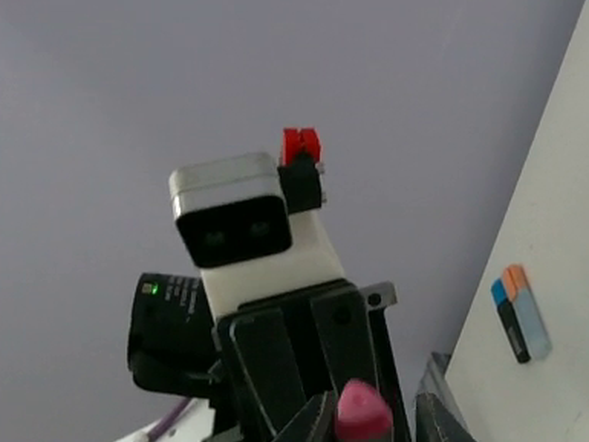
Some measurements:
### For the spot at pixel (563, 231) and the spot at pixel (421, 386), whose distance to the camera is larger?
the spot at pixel (421, 386)

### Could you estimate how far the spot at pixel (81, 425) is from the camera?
approximately 830 millimeters

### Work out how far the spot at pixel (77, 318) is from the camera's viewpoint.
approximately 765 millimeters

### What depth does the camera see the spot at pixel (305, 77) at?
approximately 664 millimeters

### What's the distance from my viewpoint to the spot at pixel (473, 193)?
approximately 723 millimeters

